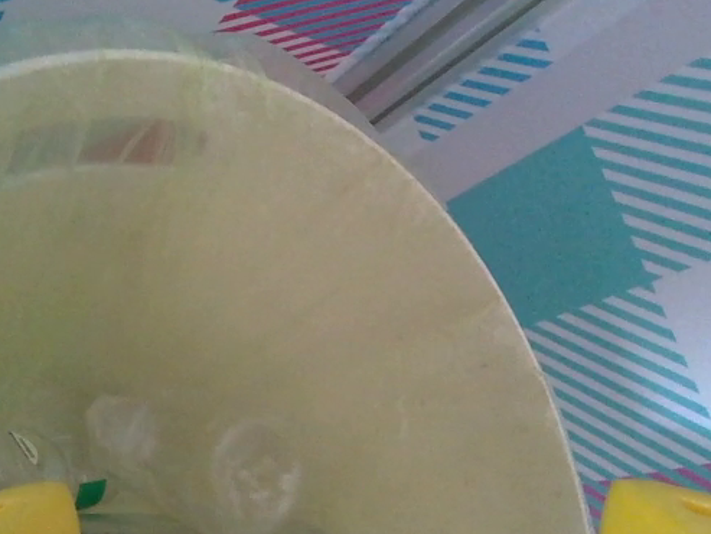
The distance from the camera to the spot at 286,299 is 0.272 m.
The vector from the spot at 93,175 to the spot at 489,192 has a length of 0.223 m.
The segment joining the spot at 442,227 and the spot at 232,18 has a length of 0.149 m.
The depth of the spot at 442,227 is 0.238 m.
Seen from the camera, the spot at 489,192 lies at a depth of 0.333 m.
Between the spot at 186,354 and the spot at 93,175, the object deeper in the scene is the spot at 186,354.
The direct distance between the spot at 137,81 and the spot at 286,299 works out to 0.140 m.
